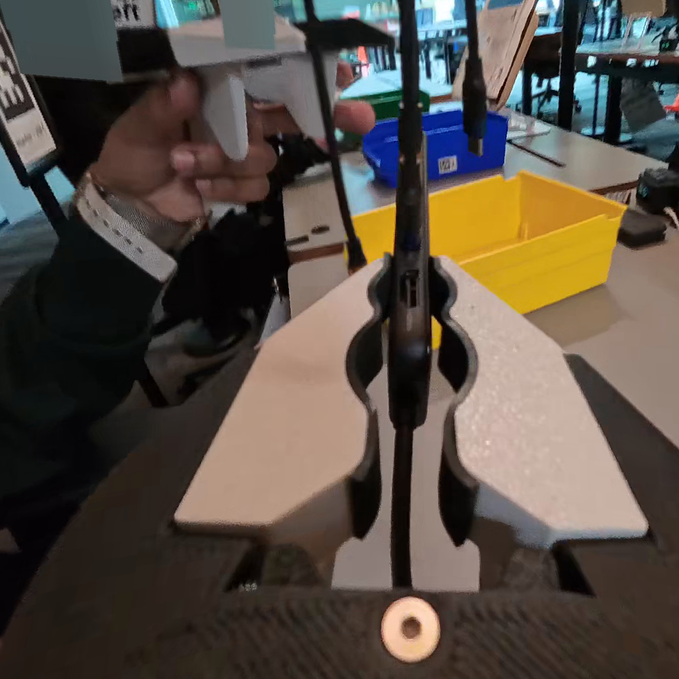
the camera and the point at (655, 77) less than 940mm apart? Write 1 for yes and 0 for no.
0

the camera and the point at (18, 346) less than 200mm apart? Write 1 for yes and 0 for no.
0

the camera and the point at (392, 446) less than 700mm apart? Write 1 for yes and 0 for no.
1

the camera and the point at (296, 215) less than 2200mm apart? Write 1 for yes and 0 for no.
1

the camera and the point at (417, 161) less than 100mm apart? Write 1 for yes and 0 for no.
0

